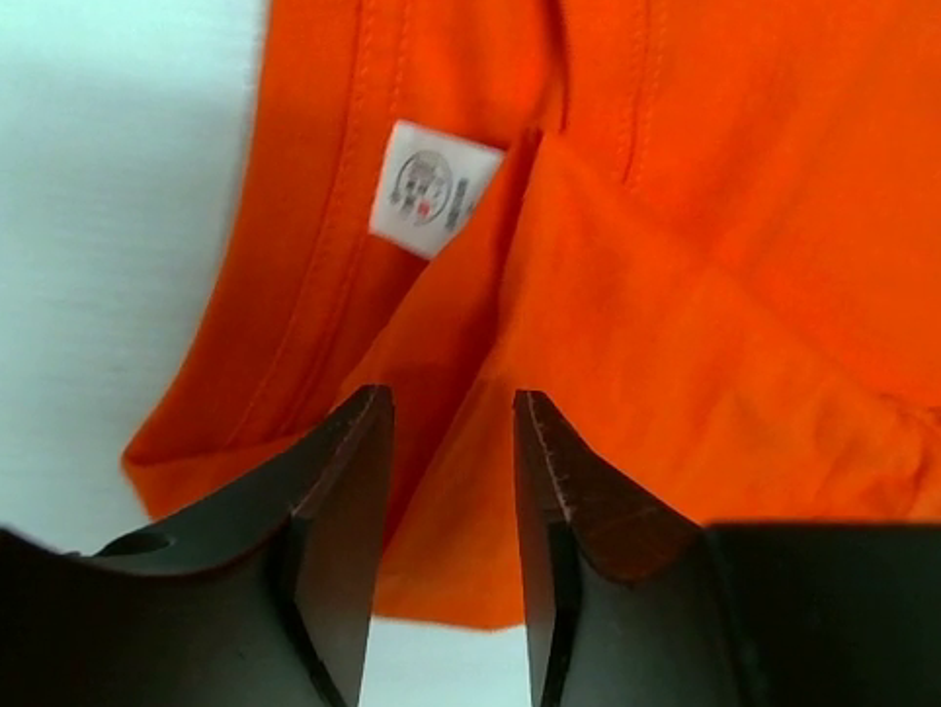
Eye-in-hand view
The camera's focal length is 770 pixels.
**If I push the cloth at (789, 235) from its left side, will it move toward the centre or away from the centre of the photo?**
away from the centre

**Suppose the picture is rotated 270 degrees clockwise. Is the cloth at (789, 235) then in the top or bottom half?**
top

